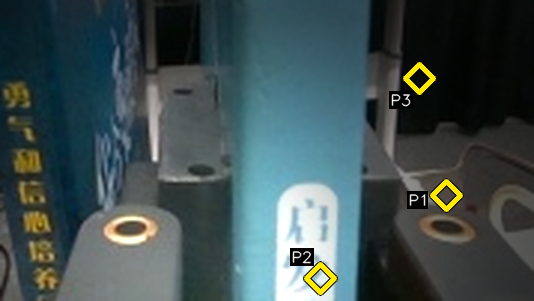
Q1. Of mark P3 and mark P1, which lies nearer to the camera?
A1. mark P1

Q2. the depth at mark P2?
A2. 7.0 centimetres

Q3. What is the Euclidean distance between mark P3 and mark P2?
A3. 235.5 centimetres

